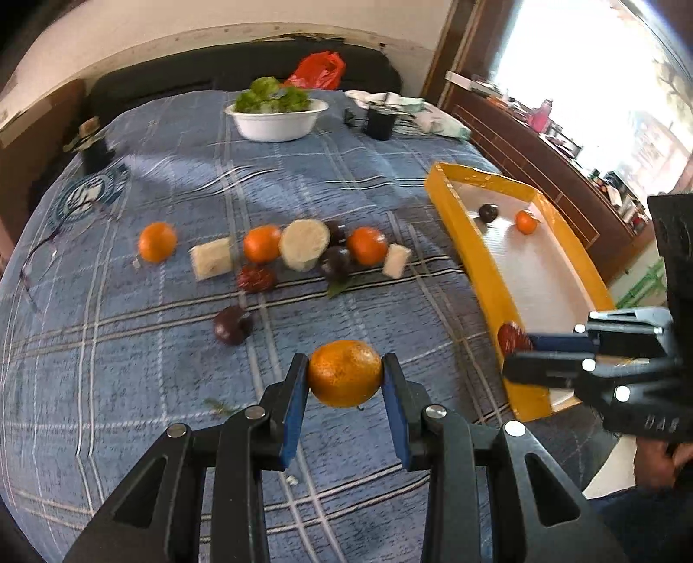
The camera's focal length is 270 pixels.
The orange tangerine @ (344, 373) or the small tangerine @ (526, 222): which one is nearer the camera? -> the orange tangerine
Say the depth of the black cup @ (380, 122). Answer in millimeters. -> ~393 millimeters
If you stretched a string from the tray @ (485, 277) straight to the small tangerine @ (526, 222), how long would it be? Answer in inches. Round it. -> ~7 inches
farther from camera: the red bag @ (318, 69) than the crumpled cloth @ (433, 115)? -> yes
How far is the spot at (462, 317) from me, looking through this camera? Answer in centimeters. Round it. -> ~23 centimeters
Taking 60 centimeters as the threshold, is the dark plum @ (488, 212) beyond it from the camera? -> no
